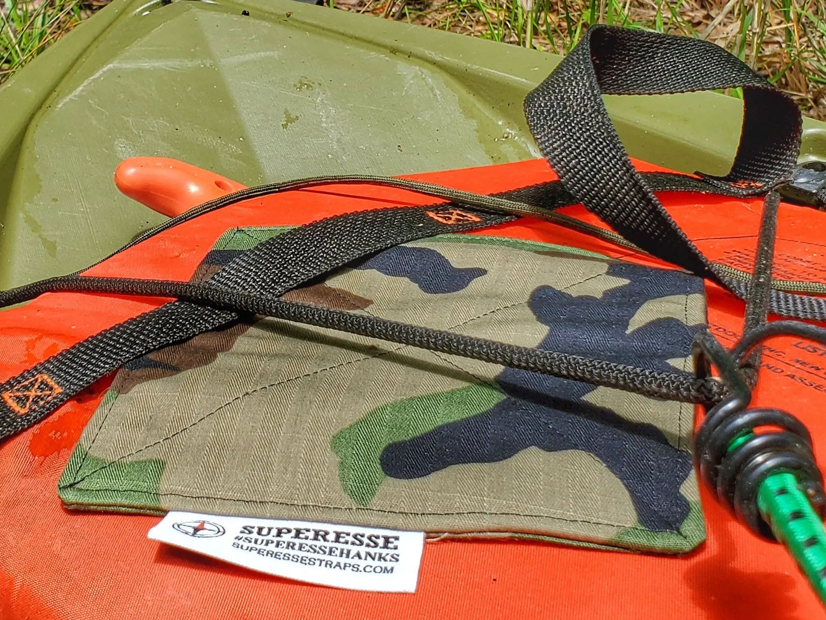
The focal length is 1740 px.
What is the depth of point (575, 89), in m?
0.543
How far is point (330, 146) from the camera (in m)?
0.760
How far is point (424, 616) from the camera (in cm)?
41.6
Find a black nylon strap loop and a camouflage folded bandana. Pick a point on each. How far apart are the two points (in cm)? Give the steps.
Black nylon strap loop: pixel (606, 155), depth ~ 52.1 cm
Camouflage folded bandana: pixel (419, 403), depth ~ 46.9 cm
Gap across the image ~ 9.1 cm
Depth gap = 52.1 - 46.9 = 5.2 cm
Straight-line distance = sqrt(gap across the image**2 + depth gap**2) = sqrt(9.1**2 + 5.2**2) = 10.5 cm
